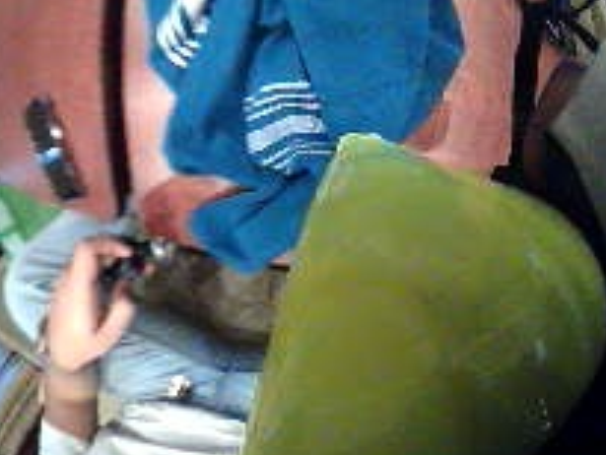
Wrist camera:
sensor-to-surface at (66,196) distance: 23.2 cm
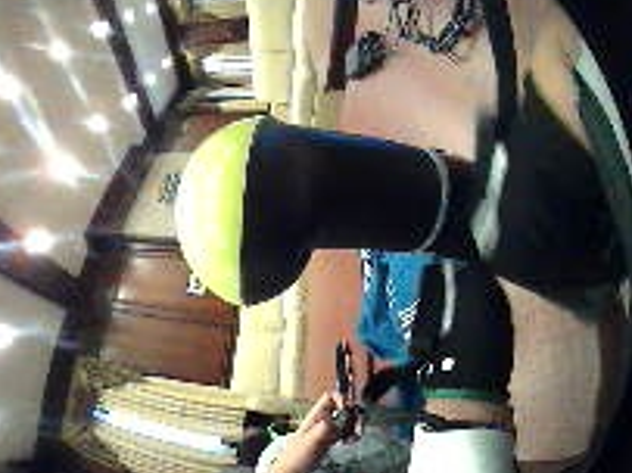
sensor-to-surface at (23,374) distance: 135.9 cm
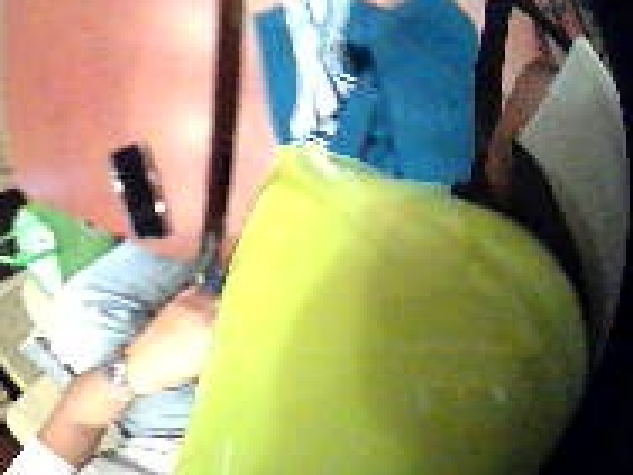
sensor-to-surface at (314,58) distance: 21.6 cm
